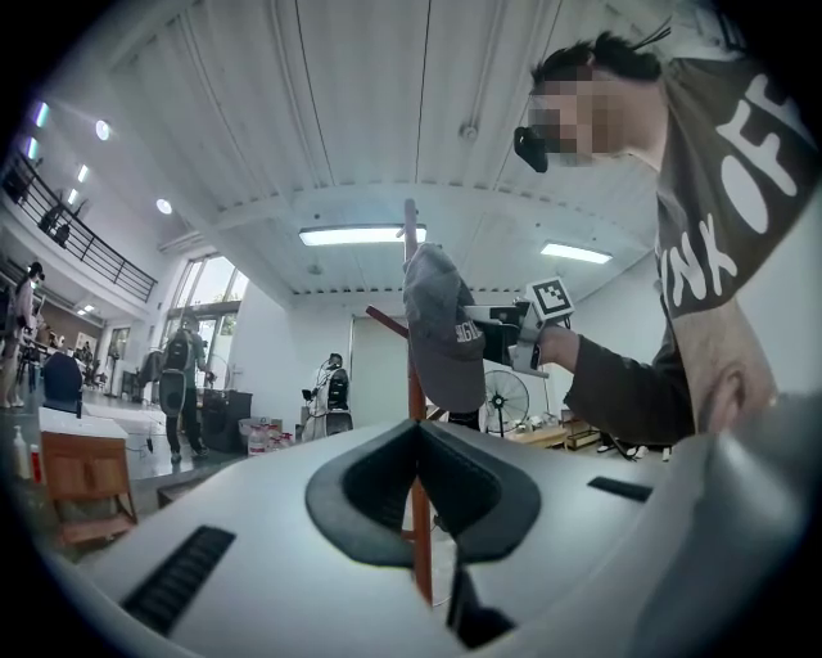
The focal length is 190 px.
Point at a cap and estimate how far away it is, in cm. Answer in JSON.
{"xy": [445, 334], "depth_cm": 25.0}
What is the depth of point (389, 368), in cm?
315.8
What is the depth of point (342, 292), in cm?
331.8
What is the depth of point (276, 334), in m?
3.053
